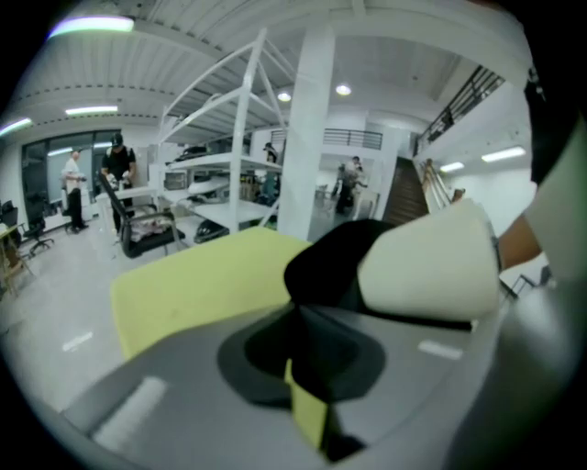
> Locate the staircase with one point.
(407,188)
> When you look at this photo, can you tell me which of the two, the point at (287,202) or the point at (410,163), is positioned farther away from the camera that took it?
point at (410,163)
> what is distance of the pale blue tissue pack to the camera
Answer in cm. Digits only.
Not in this picture
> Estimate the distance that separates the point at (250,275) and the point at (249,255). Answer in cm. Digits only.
9.9
